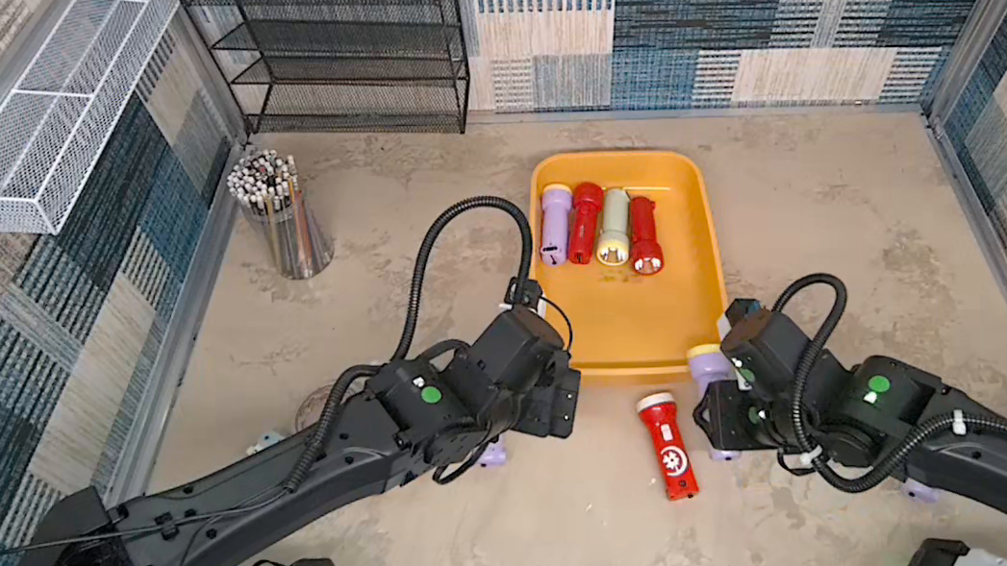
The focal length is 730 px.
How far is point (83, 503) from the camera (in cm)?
43.4
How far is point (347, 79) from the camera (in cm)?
117.5
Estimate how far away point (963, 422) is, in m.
0.524
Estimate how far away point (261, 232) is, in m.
0.956
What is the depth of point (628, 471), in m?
0.858
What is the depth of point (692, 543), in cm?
81.3
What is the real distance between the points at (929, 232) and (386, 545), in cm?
84.8
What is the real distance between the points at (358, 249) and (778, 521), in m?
0.661
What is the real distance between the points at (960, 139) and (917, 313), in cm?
37.5
